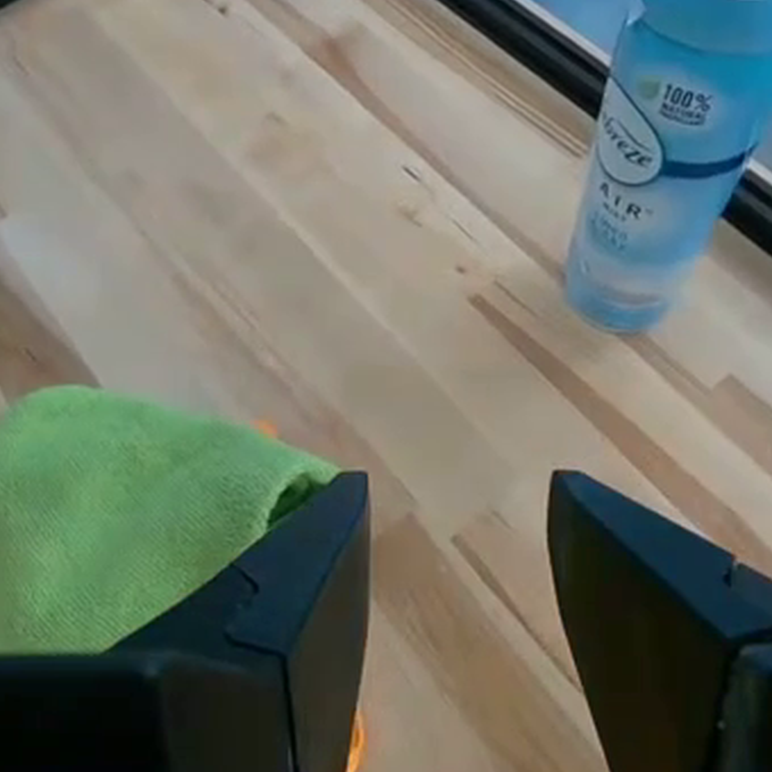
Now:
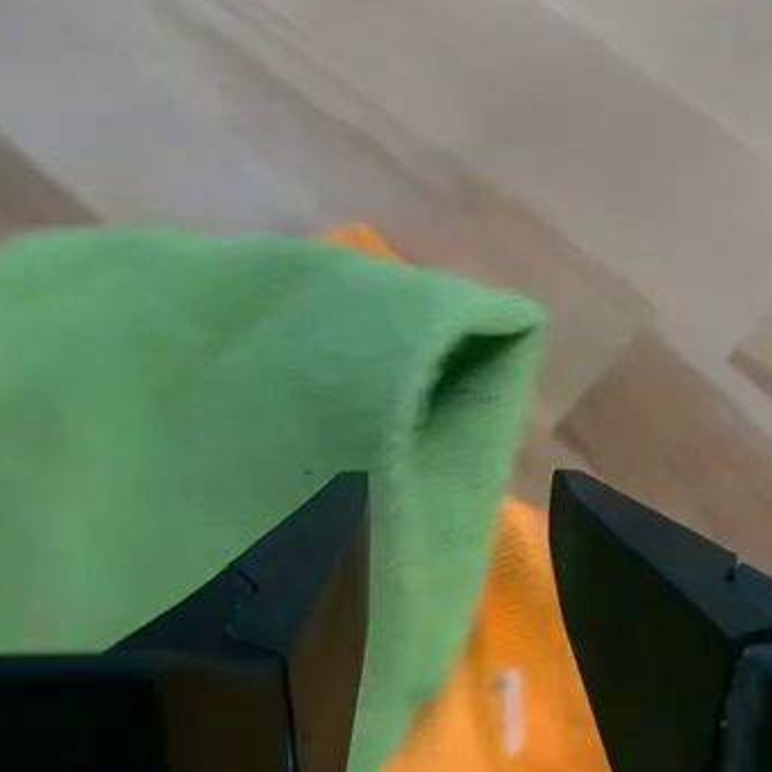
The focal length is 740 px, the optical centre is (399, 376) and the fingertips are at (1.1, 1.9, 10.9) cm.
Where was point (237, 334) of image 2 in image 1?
[189, 462]
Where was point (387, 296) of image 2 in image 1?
[276, 452]
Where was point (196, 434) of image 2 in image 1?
[151, 512]
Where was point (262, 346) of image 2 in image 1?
[198, 468]
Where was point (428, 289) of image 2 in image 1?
[290, 453]
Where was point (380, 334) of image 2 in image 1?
[268, 468]
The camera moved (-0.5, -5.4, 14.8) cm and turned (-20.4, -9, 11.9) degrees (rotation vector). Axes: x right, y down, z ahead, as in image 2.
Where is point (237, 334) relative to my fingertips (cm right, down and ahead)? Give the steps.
Match in image 1: (189, 462)
Lens distortion: small
With the camera's turn undone = (189, 462) rotated by (20.4, 9, -11.9) degrees = (303, 227)
Shift in y = 227 - 334 = -107 px
Pixels from centre = 227 - 376 = -149 px
Depth = (focal length * move down - pixels from centre * move ahead) / shift = (740 * (-5.4) - (-149) * 14.8) / (-107) = (-3996 - (-2205.2)) / (-107) = -1790.8 / (-107) = 16.7 cm
Right of the camera = (x - centre x) * depth / focal length = (237 - 399) * 16.7 / 740 = -3.7 cm
Down from the camera = (y - centre y) * depth / focal length = (334 - 376) * 16.7 / 740 = -0.9 cm
Offset = (right, down, depth) - fingertips = (-3.7, -0.9, 16.7) - (1.1, 1.9, 10.9) = (-4.8, -2.8, 5.8) cm
Would closing now pinch that exact spot? no
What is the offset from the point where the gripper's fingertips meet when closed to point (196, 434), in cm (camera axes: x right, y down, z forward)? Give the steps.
Match in image 1: (151, 512)
Lens distortion: small
With the camera's turn undone = (151, 512) rotated by (20.4, 9, -11.9) degrees = (282, 281)
Shift in y = 281 - 434 = -153 px
Pixels from centre = 281 - 376 = -95 px
Depth = (focal length * move down - pixels from centre * move ahead) / shift = (740 * (-5.4) - (-95) * 14.8) / (-153) = (-3996 - (-1406)) / (-153) = -2590 / (-153) = 16.9 cm
Right of the camera = (x - centre x) * depth / focal length = (196 - 399) * 16.9 / 740 = -4.6 cm
Down from the camera = (y - centre y) * depth / focal length = (434 - 376) * 16.9 / 740 = 1.3 cm
Offset = (right, down, depth) - fingertips = (-4.6, 1.3, 16.9) - (1.1, 1.9, 10.9) = (-5.7, -0.6, 6.0) cm
Would closing now pinch that exact spot? no
